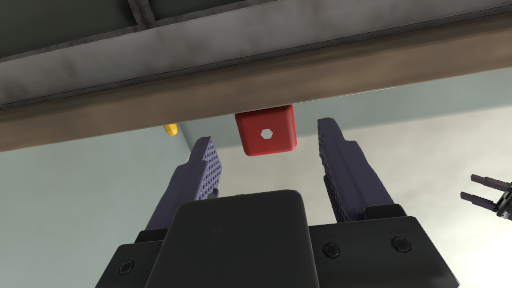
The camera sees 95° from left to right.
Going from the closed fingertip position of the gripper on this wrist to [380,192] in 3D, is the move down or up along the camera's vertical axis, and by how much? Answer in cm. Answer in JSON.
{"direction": "down", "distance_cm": 1.8}

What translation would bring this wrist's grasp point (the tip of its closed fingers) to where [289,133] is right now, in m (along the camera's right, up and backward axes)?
(0.017, 0.008, -0.010)

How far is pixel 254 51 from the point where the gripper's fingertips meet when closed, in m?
0.067

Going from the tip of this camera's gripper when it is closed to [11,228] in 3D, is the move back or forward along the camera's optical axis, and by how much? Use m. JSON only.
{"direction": "forward", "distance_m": 0.179}

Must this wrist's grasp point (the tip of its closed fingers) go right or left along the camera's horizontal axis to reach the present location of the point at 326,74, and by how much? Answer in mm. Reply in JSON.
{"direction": "right", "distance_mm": 35}

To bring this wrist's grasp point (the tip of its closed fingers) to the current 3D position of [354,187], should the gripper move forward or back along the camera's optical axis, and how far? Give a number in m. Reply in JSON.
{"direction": "back", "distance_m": 0.065}

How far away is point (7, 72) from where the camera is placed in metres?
0.180

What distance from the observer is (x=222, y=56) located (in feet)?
0.553

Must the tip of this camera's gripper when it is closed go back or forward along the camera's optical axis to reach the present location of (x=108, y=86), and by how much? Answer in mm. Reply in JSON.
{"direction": "forward", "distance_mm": 25}

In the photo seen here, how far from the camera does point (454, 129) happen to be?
0.901 meters

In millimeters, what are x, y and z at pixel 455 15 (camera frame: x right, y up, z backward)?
(129, 83, -151)

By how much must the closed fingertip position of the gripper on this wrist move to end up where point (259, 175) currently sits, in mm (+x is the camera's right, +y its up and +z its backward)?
(9, -142, -898)

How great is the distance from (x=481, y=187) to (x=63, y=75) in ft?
4.852

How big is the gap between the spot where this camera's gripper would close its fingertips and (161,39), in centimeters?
10.4

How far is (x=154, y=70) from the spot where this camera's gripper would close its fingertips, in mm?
102

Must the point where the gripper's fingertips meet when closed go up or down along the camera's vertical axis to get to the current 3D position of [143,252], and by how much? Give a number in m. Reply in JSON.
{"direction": "down", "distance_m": 0.034}

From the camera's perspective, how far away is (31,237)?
361 millimetres

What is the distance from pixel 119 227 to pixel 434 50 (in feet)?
2.078

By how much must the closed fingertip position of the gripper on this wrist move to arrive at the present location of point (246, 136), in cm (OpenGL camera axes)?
(-1.4, 0.6, -1.2)

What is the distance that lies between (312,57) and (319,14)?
0.101ft
